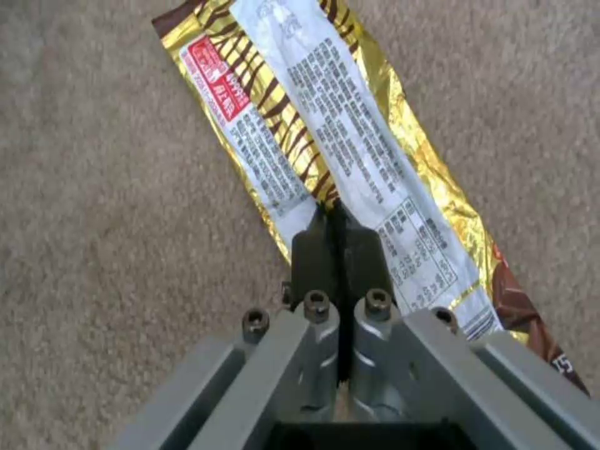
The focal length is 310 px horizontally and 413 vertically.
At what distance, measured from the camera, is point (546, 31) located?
134 millimetres

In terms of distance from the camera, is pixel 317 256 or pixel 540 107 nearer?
pixel 317 256

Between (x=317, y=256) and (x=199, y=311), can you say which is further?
(x=199, y=311)

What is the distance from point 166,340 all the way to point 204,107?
0.079 metres

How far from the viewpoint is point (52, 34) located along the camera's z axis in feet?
0.475

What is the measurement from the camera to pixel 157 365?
134 millimetres

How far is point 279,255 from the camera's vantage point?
0.440ft

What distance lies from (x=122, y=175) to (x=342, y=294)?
0.353ft

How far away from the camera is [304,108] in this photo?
5.09 inches

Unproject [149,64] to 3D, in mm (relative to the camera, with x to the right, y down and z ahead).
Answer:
(-71, -57, 142)

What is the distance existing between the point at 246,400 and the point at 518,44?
0.156 meters

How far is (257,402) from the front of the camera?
0.201ft

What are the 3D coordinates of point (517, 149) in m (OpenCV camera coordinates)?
(0.094, -0.025, 0.132)

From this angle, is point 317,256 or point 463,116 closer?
point 317,256

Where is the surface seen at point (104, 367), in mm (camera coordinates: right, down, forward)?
(-87, 47, 135)

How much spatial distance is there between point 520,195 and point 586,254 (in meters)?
0.032

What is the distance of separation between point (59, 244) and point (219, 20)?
105 millimetres

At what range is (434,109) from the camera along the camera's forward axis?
0.135 m

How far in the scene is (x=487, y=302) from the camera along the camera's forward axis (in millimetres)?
120

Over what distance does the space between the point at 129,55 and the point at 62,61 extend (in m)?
0.032

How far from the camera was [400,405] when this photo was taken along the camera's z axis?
8.7 cm
